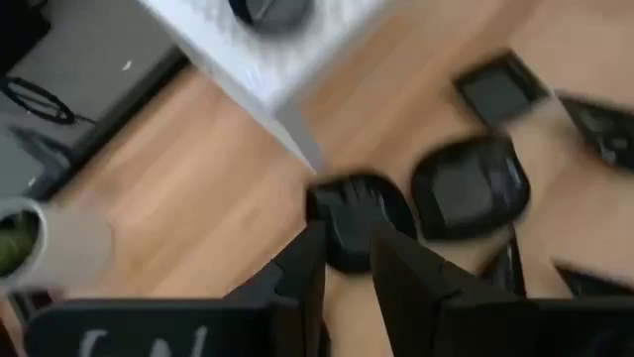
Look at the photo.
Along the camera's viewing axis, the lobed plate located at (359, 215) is 26.7 centimetres out.
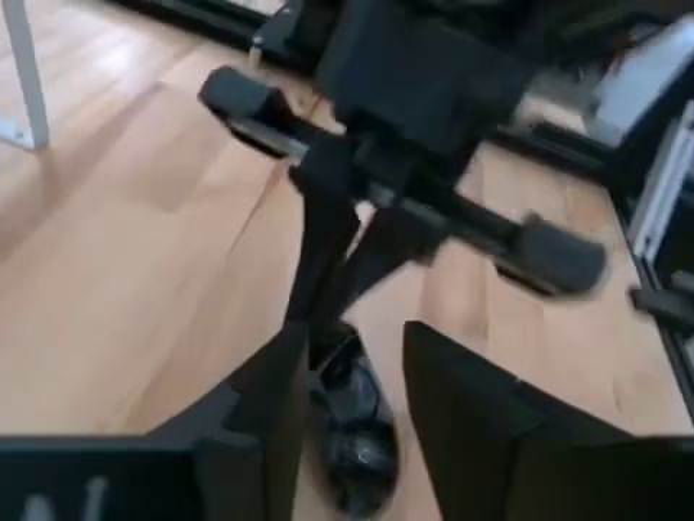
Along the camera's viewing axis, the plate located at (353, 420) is 20.8 centimetres out.
